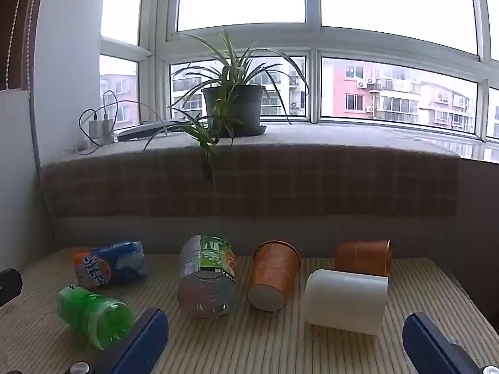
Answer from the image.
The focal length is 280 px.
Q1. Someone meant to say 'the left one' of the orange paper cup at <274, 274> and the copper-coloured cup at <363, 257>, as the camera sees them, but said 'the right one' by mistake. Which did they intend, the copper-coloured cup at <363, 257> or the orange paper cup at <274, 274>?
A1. The orange paper cup

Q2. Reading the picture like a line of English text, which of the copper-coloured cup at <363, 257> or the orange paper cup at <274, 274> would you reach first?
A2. The orange paper cup

